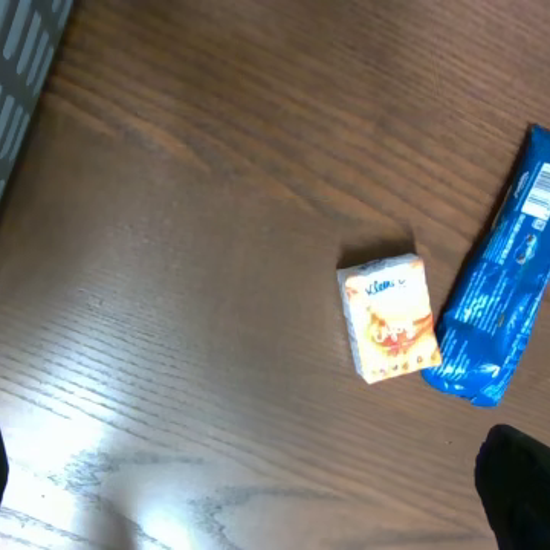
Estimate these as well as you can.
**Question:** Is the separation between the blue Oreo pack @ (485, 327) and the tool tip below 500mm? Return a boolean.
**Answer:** true

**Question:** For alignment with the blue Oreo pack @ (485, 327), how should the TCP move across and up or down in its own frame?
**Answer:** right 165mm, then down 104mm

